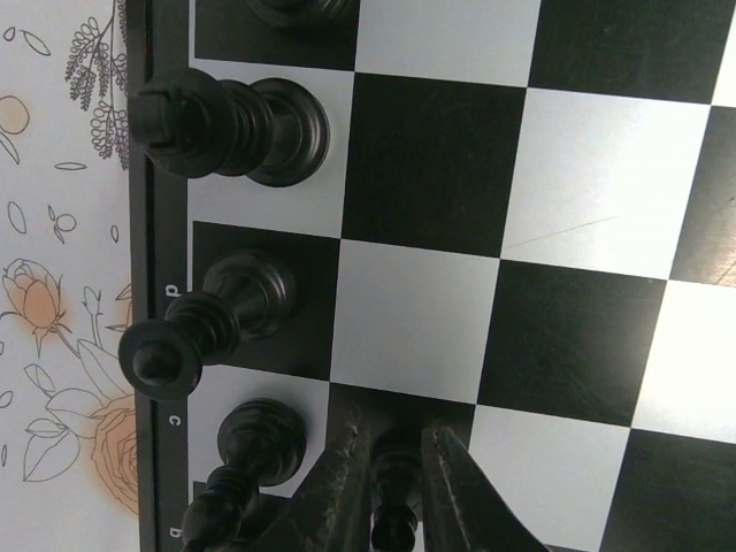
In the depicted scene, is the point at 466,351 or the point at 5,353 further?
the point at 5,353

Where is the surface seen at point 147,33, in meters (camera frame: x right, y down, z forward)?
(-0.043, -0.047, 0.098)

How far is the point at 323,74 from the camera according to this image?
0.306 ft

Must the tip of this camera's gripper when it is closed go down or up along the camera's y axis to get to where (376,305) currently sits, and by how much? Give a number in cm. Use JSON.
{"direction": "up", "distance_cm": 2.8}

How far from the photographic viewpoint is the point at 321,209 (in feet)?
0.326

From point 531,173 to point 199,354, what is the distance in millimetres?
65

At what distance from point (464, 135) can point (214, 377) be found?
0.075 meters

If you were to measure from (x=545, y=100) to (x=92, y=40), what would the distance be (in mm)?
103

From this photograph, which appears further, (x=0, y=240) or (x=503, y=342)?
(x=0, y=240)

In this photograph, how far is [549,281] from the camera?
0.095 m

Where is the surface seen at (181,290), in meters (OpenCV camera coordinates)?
(-0.040, 0.003, 0.109)

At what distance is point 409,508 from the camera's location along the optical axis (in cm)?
9.3

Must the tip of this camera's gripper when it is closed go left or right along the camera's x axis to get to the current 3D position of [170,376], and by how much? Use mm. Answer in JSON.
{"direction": "left", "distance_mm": 32}

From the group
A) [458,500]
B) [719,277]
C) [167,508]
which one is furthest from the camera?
[167,508]

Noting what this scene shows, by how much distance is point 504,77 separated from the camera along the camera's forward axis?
88mm

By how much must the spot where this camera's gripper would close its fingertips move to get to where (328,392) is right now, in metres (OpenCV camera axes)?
(-0.014, -0.009, 0.014)

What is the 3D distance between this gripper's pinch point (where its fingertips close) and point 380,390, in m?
0.015

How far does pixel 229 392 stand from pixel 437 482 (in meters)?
0.060

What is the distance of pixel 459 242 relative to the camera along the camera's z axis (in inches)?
3.80

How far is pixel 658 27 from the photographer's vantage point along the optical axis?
82mm

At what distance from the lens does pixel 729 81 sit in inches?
3.24

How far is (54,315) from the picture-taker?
0.136 m

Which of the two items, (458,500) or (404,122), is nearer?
(458,500)

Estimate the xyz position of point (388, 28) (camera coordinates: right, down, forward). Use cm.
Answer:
(0.4, -4.5, 9.0)

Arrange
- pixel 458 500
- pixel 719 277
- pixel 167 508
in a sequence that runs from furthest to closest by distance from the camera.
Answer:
pixel 167 508 > pixel 719 277 > pixel 458 500

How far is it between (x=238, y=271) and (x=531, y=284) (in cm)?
5.7

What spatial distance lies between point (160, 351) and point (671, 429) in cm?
9.7
